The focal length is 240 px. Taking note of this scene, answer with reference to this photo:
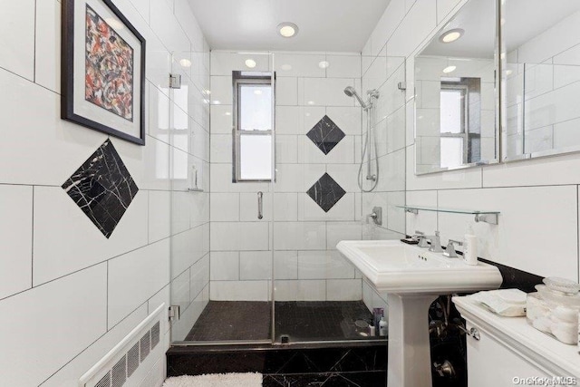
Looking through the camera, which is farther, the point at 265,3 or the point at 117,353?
the point at 265,3

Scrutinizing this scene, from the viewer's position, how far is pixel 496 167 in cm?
95

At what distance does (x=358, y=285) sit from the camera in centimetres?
205

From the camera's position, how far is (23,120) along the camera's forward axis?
2.09ft

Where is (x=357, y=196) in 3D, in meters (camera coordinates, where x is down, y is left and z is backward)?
(0.02, -0.56, -1.99)

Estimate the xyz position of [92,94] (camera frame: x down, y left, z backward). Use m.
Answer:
(-0.35, 0.71, -0.87)

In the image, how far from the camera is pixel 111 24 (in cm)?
96

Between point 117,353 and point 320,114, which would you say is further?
point 320,114

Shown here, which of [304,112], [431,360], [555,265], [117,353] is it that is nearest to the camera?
[555,265]

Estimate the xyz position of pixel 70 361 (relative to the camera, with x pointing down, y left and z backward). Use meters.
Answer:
(0.54, 0.71, -0.78)

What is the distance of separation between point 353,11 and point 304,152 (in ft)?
3.71

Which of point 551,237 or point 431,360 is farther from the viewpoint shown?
point 431,360

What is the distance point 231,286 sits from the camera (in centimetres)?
221

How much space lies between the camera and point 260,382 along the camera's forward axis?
1440mm

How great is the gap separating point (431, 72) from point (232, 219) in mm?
1815

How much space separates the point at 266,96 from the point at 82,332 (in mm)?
1904

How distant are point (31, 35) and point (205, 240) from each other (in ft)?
5.60

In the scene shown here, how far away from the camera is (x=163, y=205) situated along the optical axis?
4.75 ft

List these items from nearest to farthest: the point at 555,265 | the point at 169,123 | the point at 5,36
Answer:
the point at 5,36 → the point at 555,265 → the point at 169,123

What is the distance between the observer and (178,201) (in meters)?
1.65

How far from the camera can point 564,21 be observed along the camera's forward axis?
72 centimetres

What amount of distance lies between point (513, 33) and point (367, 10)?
4.21 ft

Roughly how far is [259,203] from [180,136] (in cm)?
79
